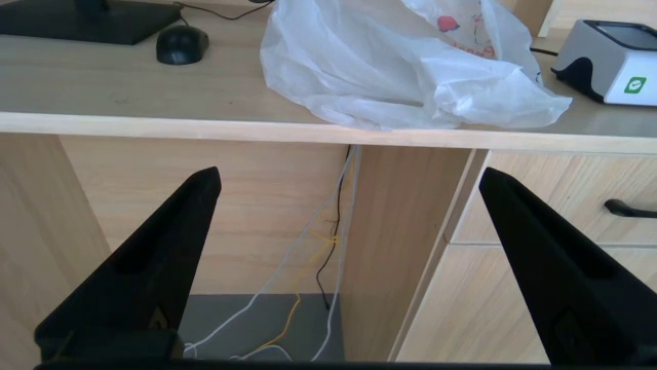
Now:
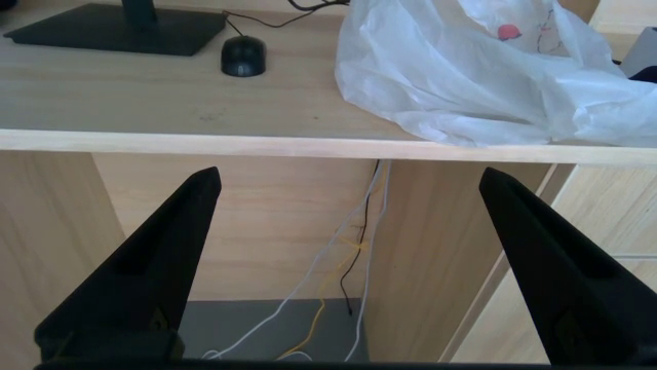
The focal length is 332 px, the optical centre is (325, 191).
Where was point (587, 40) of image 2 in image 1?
[510, 30]
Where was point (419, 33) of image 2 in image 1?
[321, 18]
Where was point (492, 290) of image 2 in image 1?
[429, 278]
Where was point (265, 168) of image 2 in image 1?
[235, 160]
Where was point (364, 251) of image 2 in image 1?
[338, 245]
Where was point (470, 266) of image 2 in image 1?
[414, 256]
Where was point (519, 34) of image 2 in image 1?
[457, 25]
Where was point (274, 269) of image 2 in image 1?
[250, 263]
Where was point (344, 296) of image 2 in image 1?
[320, 291]
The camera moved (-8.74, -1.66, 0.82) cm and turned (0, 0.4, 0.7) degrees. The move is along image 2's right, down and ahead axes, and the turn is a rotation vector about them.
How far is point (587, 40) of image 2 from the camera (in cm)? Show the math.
Same point in image 1: (510, 30)
Lens distortion: too large to triangulate
Estimated depth ≈ 35.4 cm
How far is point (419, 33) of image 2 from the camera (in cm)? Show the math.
Same point in image 1: (321, 18)
Lens distortion: small
With the camera's turn undone = (321, 18) rotated by (0, -0.4, -0.7) degrees = (317, 18)
Shift in x = 317 - 419 = -102 px
Pixels from centre = 317 - 325 = -8 px
Depth = (focal length · move right - pixels from centre · move ahead) / shift = (332 · (-8.74) - (-8) · 0.82) / (-102) = (-2901.68 - (-6.56)) / (-102) = -2895.12 / (-102) = 28.4 cm
